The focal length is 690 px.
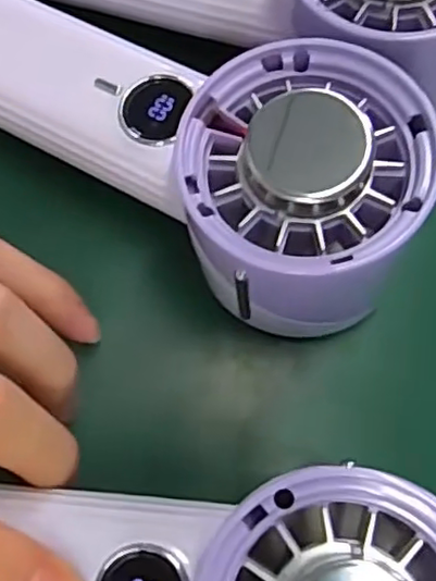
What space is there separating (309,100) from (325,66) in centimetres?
1.5

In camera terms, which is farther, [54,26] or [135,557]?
[54,26]

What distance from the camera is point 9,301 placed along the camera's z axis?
0.545 feet

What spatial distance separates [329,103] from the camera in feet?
0.552

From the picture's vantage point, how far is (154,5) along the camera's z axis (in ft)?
0.694

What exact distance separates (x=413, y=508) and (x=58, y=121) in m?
0.135

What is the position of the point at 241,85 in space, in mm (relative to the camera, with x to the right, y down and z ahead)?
(6, -53, 177)

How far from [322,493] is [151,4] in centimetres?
15.2

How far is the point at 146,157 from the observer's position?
187 mm

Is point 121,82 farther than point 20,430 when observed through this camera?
Yes

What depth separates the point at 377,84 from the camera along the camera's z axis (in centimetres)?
17.5

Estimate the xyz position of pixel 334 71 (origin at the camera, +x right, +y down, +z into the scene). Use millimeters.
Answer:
(30, -56, 177)

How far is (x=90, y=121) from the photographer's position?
7.49 inches

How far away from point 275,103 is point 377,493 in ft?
0.305

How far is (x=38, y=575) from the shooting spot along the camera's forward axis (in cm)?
15.3

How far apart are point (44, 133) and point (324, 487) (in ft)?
0.410

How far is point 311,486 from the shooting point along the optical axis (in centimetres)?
15.0

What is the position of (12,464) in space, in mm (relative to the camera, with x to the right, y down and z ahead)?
(-50, 42, 168)

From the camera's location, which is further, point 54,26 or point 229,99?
point 54,26

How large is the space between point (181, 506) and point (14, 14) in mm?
151

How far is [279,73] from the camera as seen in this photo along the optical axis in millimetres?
179
